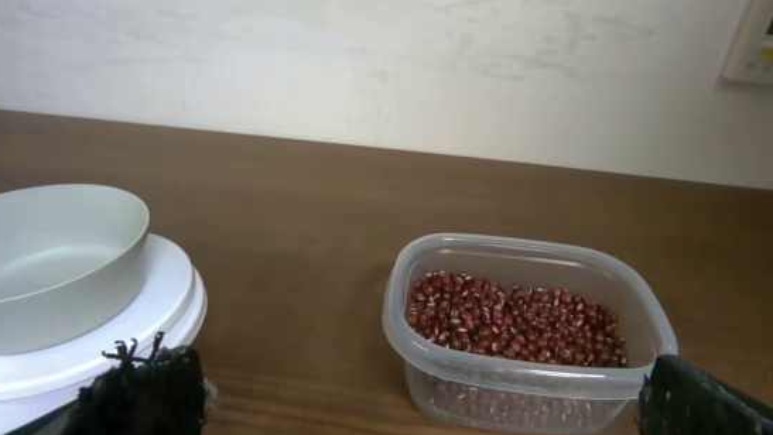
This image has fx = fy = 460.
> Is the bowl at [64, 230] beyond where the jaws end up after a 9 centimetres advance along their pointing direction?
yes
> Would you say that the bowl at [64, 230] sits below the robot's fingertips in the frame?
no
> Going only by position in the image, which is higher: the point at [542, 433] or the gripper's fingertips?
the gripper's fingertips
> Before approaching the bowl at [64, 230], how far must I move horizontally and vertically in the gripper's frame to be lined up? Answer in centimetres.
left by 24.9 / down by 7.1
